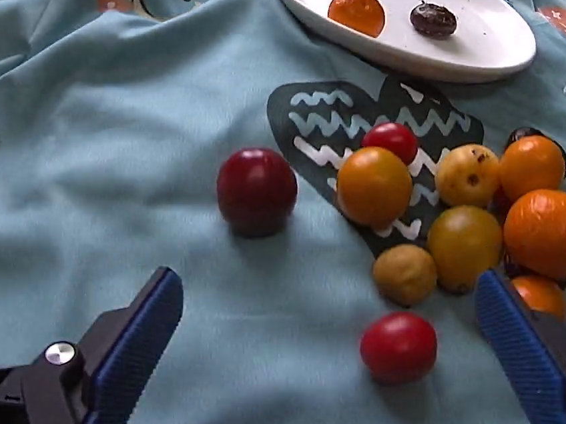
Input: Which way should the camera pan to push the dark wrinkled fruit located at [433, 19] further from the centre of the view, right or left?
Output: Left
Input: With the camera turning leftward, would whatever is at the centre of the current view leave the shot later or earlier than the white plate located at [494, 48]?
Output: Later
Input: In a depth map where nearer surfaces are rendered brighter, which of the red tomato located at [397, 346] or the dark wrinkled fruit located at [433, 19] would appear brighter?
Output: The red tomato
Input: To separate the red tomato located at [397, 346] from the dark red plum by inserting the gripper between them, on which side of the dark red plum does it enter in the image, right or left?
Output: Right
Input: In a top-to-bottom list of what's in the photo, would the red tomato located at [397, 346] be placed after the dark red plum?
Output: Yes
Input: If a box is put right beside the dark wrinkled fruit located at [433, 19] on its right-hand side in the picture, is it horizontally closer to the dark red plum than the dark wrinkled fruit located at [433, 19] is?
Output: No
